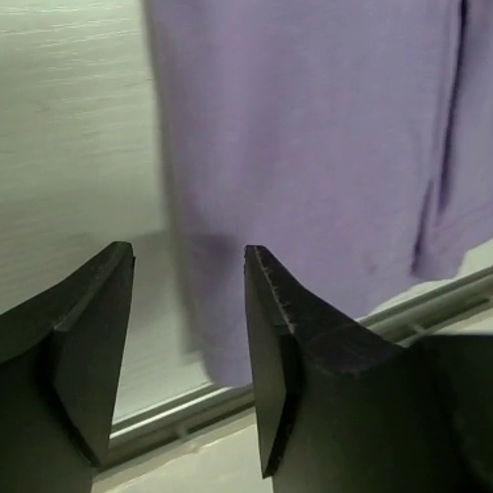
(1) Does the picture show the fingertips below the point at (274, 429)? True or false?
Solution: False
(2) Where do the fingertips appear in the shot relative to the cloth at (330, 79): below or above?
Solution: Below
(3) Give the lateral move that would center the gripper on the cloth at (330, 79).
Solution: Right 48 mm
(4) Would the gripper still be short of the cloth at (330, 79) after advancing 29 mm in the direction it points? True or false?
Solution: True
